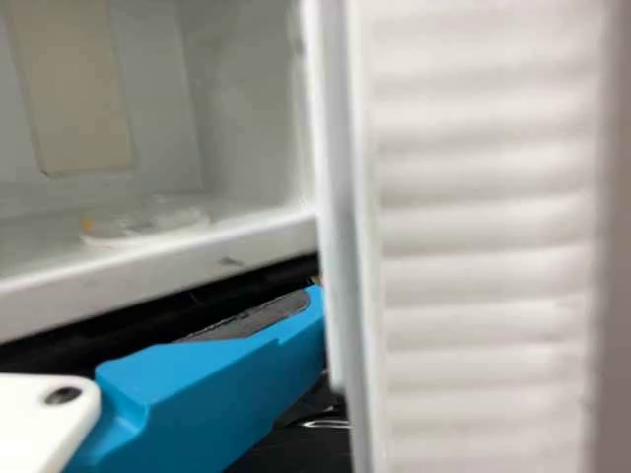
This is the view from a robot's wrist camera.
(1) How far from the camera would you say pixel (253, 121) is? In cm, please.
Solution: Around 45.6 cm.
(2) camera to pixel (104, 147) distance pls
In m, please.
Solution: Around 0.526 m.
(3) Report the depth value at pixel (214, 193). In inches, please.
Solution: Around 21.7 in.
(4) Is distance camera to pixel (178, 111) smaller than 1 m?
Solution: Yes.
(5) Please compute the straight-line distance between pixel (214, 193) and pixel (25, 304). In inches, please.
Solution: Around 11.9 in.
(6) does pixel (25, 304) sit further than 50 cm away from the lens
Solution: No.
